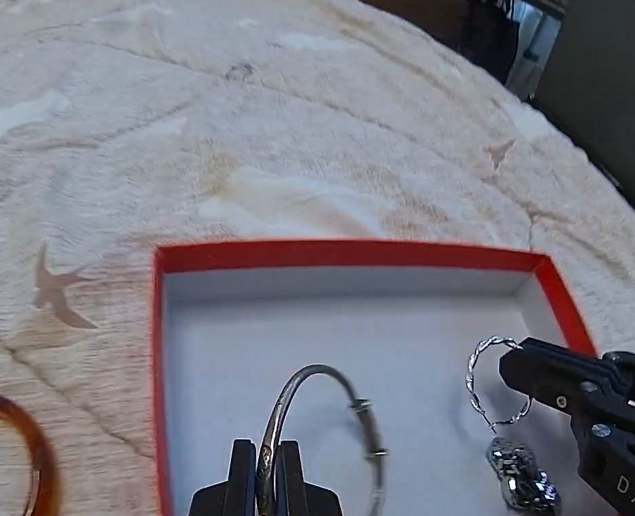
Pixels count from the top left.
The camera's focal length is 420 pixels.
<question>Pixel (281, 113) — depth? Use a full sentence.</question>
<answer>Relative to the camera, pixel (281, 113) sits at a depth of 12.8 in.</answer>
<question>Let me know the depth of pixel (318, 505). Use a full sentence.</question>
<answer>In this image, the depth of pixel (318, 505) is roughly 3.2 in.</answer>
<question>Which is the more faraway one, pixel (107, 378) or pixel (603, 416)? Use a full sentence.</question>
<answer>Seen from the camera, of pixel (107, 378) and pixel (603, 416) the further one is pixel (107, 378).</answer>
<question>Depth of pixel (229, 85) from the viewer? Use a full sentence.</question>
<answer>The range from the camera to pixel (229, 85) is 13.8 in.</answer>
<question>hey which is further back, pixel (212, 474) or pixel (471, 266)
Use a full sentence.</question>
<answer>Checking pixel (212, 474) against pixel (471, 266), the farther from the camera turns out to be pixel (471, 266).</answer>
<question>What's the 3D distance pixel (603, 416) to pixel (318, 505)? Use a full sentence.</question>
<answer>The distance from pixel (603, 416) to pixel (318, 505) is 4.1 in.</answer>
